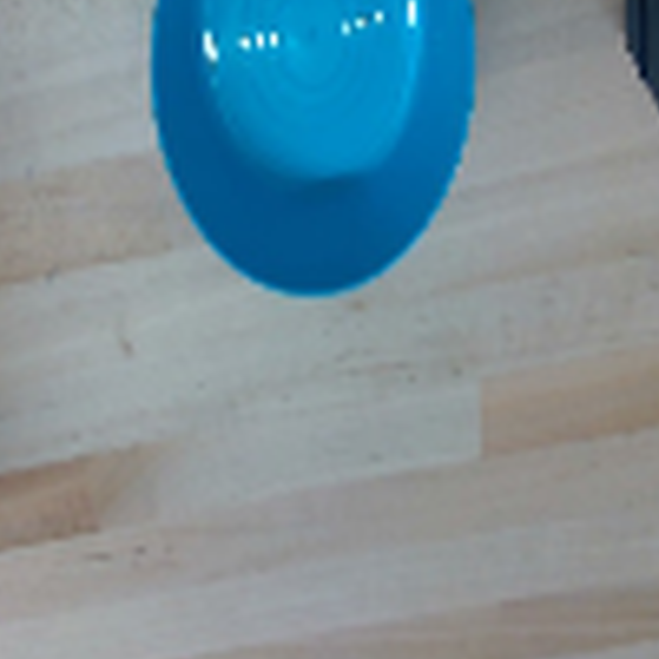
Not the pixel distance, the real one: how far is the spot at (609,629) from the spot at (477,62)?
A: 19 inches
B: 10 inches
C: 36 inches
B: 10 inches
What's the depth to the spot at (477,62)?
A: 6 inches
B: 3 inches
C: 14 inches
C: 14 inches
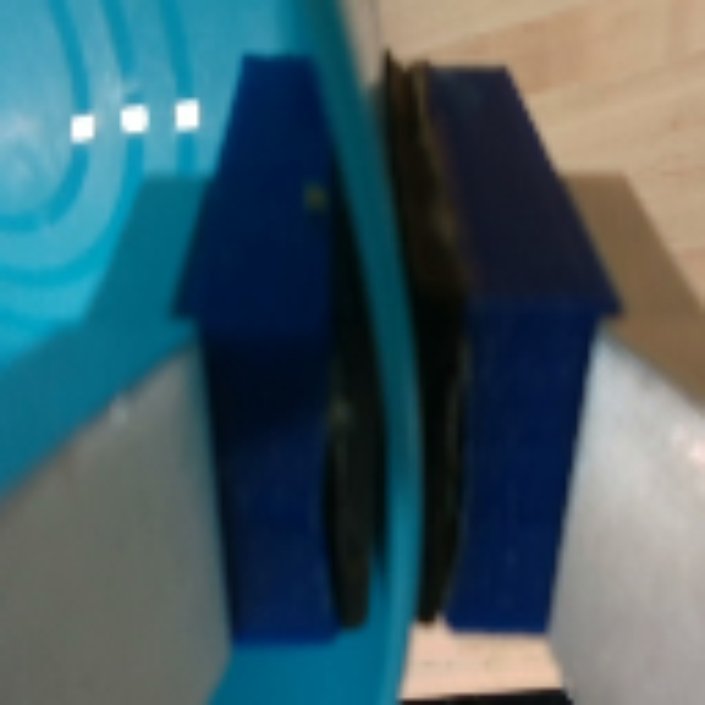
Not the pixel distance, the real one: how far is the spot at (531,41) from the spot at (581,151)?
A: 3 inches
B: 1 inch
A: 3 inches
What's the depth to the spot at (685,156)?
A: 11 inches
B: 18 inches
B: 18 inches
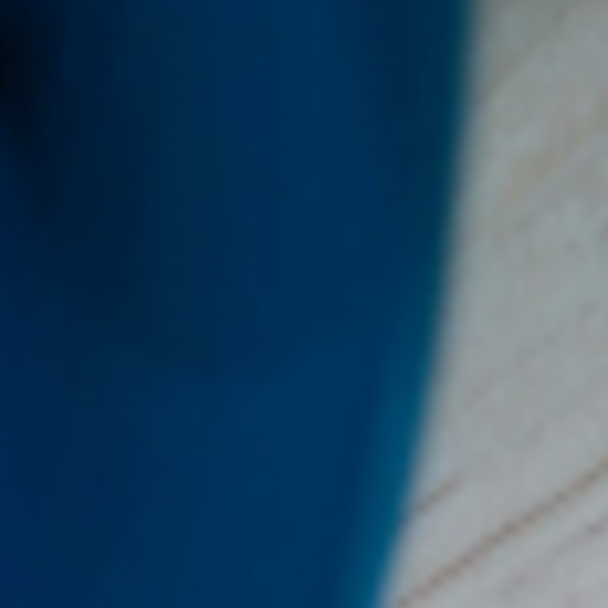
Not the pixel distance, the real one: how far is the spot at (592,89) from the spot at (581,602)?
A: 2 inches
B: 1 inch
A: 2 inches
What's the depth to the spot at (592,89)? Roughly is fine.
4 inches
